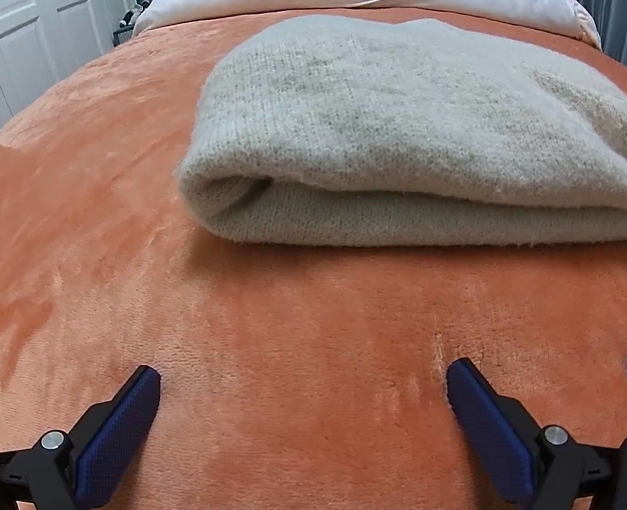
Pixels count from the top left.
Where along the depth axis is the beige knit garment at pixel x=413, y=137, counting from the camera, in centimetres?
11.1 cm
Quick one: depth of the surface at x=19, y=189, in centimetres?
19.1 cm
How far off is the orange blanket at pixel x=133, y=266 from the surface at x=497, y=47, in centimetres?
24.4 cm
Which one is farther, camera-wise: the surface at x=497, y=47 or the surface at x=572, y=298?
The surface at x=497, y=47
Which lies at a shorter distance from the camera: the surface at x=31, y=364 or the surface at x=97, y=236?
The surface at x=31, y=364
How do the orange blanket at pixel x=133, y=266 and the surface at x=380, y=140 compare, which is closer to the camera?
The surface at x=380, y=140
